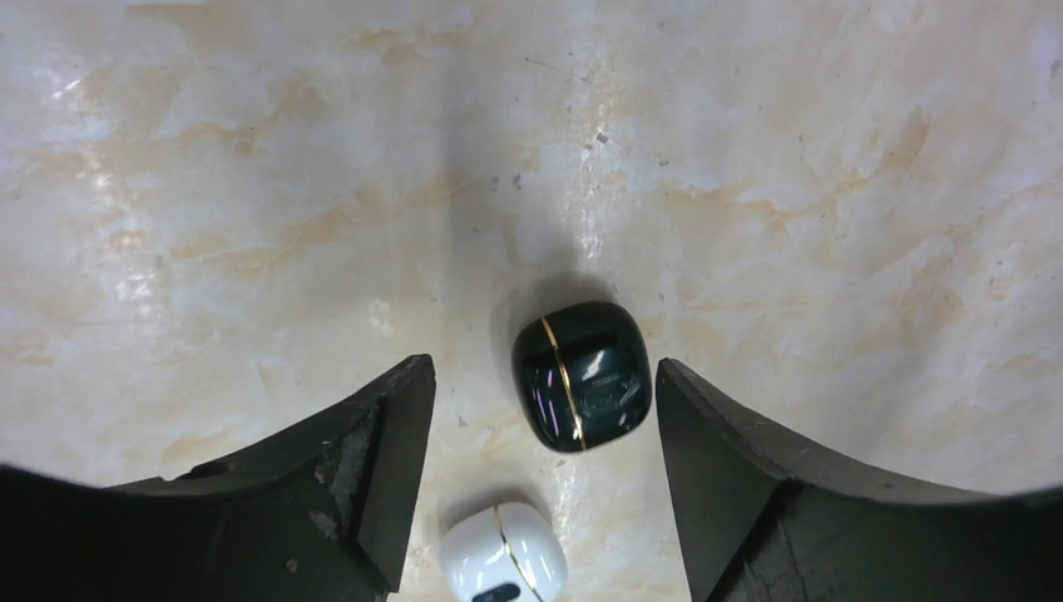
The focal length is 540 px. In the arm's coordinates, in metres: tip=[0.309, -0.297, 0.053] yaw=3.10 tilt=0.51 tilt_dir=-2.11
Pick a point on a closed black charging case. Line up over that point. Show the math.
Closed black charging case: pixel (582, 374)
Where the gripper would land: (521, 334)
Gap right in the picture ≈ 0.016 m
Gap up in the picture ≈ -0.011 m
Picture right, in the arm's axes = (cos(yaw), sin(yaw)) = (cos(3.10), sin(3.10)) = (-0.999, 0.042)
Picture up, in the arm's axes = (-sin(yaw), cos(yaw)) = (-0.042, -0.999)
Move = gap right × picture right + gap up × picture up = 0.016 × (-0.999, 0.042) + (-0.011) × (-0.042, -0.999) = (-0.016, 0.012) m
Target = tip + move = (0.309, -0.297) + (-0.016, 0.012) = (0.293, -0.285) m
Length of the move = √((-0.016)² + 0.012²) = 0.02000 m
Lined up already (within 0.02 m)? 0.02000 ≥ 0.02, so no
